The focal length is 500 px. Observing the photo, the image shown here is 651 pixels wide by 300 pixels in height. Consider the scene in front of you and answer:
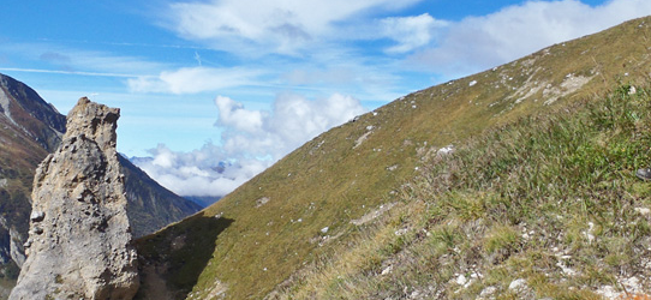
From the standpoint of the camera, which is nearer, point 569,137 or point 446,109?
point 569,137

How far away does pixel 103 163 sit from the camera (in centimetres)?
4161

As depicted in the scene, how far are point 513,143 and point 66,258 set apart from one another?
35845 mm

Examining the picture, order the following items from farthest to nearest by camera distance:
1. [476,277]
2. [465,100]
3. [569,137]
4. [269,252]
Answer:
[465,100] > [269,252] > [569,137] > [476,277]

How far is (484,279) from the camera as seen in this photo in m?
7.24

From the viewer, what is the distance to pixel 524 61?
48.0 metres

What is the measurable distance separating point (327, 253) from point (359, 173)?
17848mm

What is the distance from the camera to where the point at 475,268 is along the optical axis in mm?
7685

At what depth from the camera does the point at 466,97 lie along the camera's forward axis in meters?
46.9

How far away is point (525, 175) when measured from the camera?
9171mm

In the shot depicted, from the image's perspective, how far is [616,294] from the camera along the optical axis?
5.99m

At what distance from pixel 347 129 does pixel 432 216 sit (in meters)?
45.5

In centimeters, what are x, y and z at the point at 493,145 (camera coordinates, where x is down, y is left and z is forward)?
(-11, -390, 1143)

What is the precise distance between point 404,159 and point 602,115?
98.0 ft

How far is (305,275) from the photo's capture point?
14.4 m

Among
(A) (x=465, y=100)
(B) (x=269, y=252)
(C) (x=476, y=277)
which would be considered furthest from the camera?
(A) (x=465, y=100)

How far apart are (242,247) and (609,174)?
35.3m

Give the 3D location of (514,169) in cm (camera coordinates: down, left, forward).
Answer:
(38, -377, 980)

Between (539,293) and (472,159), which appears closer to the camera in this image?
(539,293)

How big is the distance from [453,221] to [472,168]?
204cm

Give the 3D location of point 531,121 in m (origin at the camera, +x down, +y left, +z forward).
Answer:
(-0.72, -5.21, 12.36)

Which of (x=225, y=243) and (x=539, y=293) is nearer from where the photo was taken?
(x=539, y=293)

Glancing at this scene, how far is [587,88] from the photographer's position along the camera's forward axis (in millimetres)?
31317
